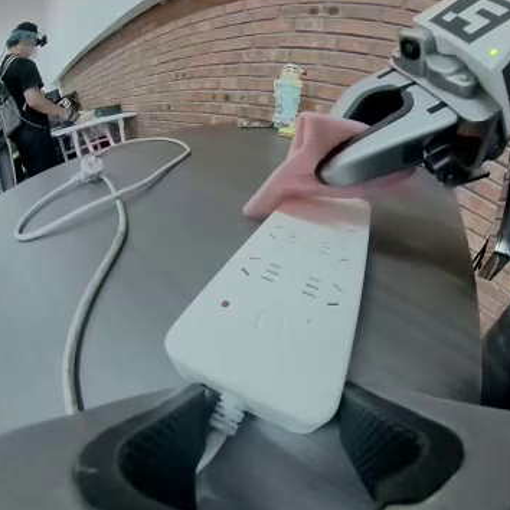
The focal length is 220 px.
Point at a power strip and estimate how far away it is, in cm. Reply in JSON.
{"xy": [280, 296], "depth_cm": 12.0}
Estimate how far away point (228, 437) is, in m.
0.092
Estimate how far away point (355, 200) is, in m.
0.221
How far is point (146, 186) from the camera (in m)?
0.275
